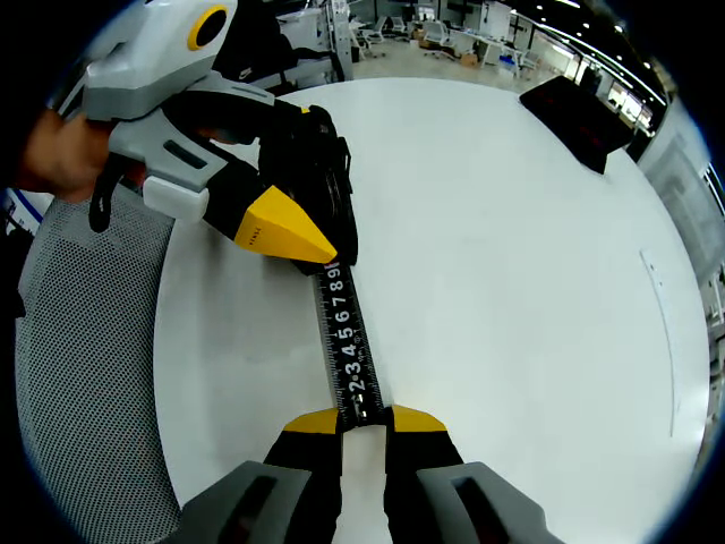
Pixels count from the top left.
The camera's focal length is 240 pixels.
- Less than 63 cm between the lens and the spot at pixel x=314, y=90?
- yes
- is the spot at pixel x=356, y=90 more distant from the lens than the spot at pixel x=493, y=382
- yes
- For this image, determine the depth of the spot at pixel x=344, y=457. Reply in plain English.
- In camera coordinates, the spot at pixel x=344, y=457 has a depth of 12 cm.
- camera to the spot at pixel x=515, y=401 distance pls
Reply in plain English.
- Looking through the camera, the spot at pixel x=515, y=401 is about 12 cm away.
